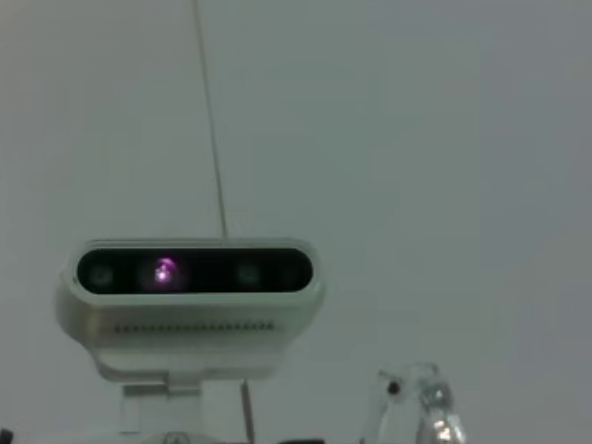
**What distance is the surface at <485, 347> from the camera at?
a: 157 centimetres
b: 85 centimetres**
b

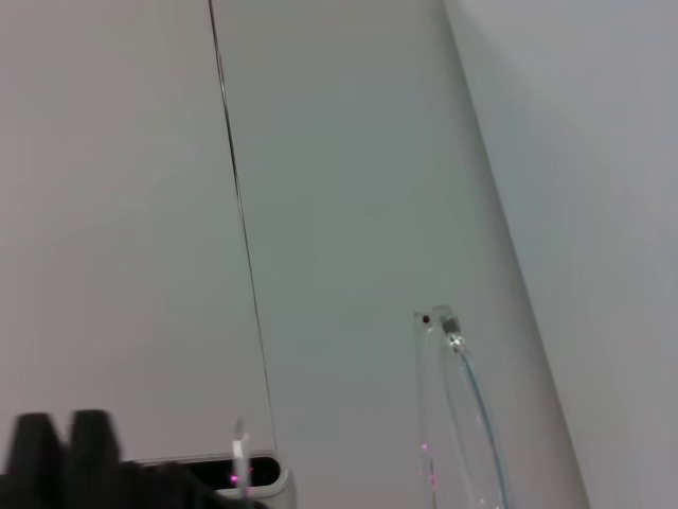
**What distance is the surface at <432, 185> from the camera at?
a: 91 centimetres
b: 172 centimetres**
a

